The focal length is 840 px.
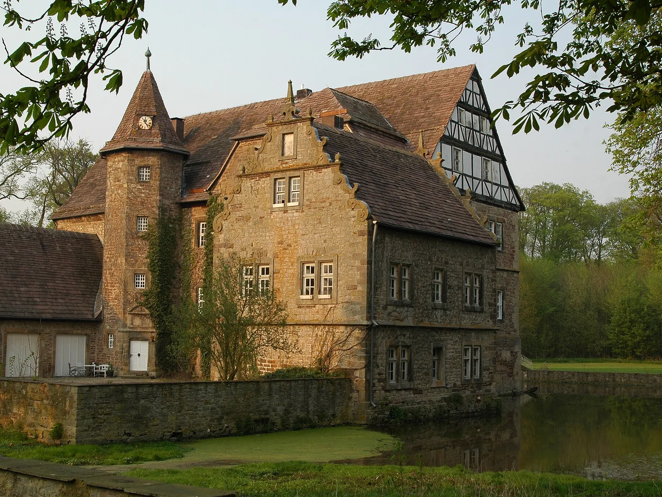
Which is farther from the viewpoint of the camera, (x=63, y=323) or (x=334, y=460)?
(x=63, y=323)

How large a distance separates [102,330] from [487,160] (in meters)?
17.3

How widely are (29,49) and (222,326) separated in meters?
13.7

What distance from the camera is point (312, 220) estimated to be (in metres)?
23.9

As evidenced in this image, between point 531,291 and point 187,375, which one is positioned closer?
point 187,375

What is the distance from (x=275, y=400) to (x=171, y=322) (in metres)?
12.0

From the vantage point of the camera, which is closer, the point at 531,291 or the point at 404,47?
the point at 404,47

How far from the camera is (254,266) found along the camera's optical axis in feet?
81.3

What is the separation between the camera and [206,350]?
68.7ft

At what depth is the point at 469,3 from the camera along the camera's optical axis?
1131 cm

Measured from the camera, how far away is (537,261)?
210ft

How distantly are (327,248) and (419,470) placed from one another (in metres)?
11.5

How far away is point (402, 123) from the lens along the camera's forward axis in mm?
35329

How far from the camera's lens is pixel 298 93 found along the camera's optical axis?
38014mm

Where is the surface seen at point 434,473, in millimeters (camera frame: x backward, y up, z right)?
(-12680, -3403, 1564)

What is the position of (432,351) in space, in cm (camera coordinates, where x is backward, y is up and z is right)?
(-2525, -309, 307)

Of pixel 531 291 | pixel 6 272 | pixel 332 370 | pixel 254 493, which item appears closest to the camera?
pixel 254 493

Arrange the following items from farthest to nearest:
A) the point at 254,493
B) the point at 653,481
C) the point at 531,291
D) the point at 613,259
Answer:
the point at 613,259 → the point at 531,291 → the point at 653,481 → the point at 254,493

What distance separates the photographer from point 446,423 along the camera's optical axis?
23815 millimetres

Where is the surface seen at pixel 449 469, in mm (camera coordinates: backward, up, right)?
(-13733, -3613, 1939)

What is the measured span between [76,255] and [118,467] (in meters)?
20.8

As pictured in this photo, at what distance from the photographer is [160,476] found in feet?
38.2

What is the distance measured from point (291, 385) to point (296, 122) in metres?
8.33
